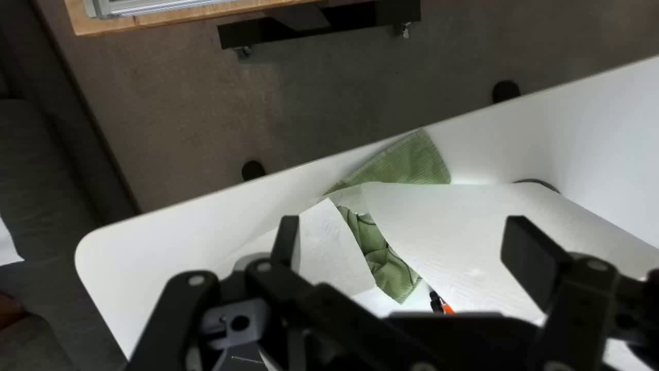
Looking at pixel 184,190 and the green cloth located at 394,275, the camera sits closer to the green cloth located at 394,275.
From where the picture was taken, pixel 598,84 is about 560 mm away.
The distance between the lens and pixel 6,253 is 1099 mm.
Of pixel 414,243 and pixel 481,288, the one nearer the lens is pixel 481,288.
